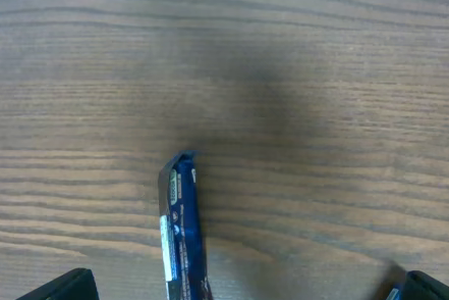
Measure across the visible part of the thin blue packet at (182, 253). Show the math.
Actual span ≈ 2.7 cm
Edge pixels: (163, 256), (204, 251)
Span in pixels = √((204 - 163)² + (256 - 251)²) = 41 px
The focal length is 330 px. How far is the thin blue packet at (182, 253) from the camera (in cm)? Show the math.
Depth = focal length × actual span / span in pixels = 330 × 2.7 / 41 = 21.7 cm
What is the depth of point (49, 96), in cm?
27.4
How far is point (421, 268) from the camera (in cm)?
23.1
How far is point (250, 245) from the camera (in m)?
0.238
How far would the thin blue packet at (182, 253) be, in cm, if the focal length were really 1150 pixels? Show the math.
Depth = focal length × actual span / span in pixels = 1150 × 2.7 / 41 = 75.7 cm
